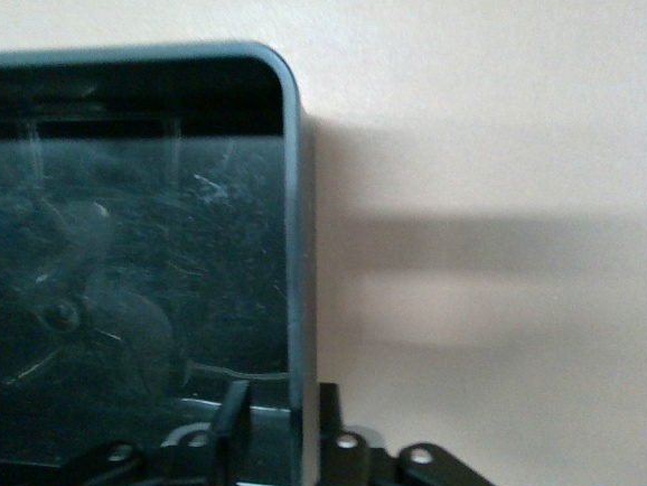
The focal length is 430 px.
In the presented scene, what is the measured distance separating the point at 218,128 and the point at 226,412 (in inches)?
5.46

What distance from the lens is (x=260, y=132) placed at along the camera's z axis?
8.42 inches

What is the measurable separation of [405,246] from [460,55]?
9.6cm

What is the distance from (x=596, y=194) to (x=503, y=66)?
0.076m

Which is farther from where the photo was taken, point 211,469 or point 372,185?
point 372,185

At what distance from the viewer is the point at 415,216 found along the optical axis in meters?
0.224

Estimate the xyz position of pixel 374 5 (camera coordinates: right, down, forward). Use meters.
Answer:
(0.024, -0.113, 0.207)

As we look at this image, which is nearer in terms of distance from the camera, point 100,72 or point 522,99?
point 100,72

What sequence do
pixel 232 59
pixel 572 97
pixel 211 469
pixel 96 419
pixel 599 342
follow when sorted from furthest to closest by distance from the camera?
pixel 96 419 → pixel 599 342 → pixel 572 97 → pixel 232 59 → pixel 211 469

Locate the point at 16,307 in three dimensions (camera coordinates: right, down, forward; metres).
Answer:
(-0.177, 0.037, 0.243)

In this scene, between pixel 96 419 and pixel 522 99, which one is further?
pixel 96 419

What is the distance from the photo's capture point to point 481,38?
8.05 inches

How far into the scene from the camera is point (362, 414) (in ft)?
0.817

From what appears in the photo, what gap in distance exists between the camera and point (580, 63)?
201mm

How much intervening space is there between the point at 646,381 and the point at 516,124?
0.150m

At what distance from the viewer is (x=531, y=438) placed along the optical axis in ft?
0.785

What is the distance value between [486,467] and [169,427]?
7.22 inches

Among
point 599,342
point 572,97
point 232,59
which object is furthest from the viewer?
point 599,342

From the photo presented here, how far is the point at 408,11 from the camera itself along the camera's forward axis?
0.676 ft

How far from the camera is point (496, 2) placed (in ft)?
0.659

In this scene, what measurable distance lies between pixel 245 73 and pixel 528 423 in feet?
0.753

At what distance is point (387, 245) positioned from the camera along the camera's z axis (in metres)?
0.228

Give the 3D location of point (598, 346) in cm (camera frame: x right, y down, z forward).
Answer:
(14.3, 5.4, 22.5)
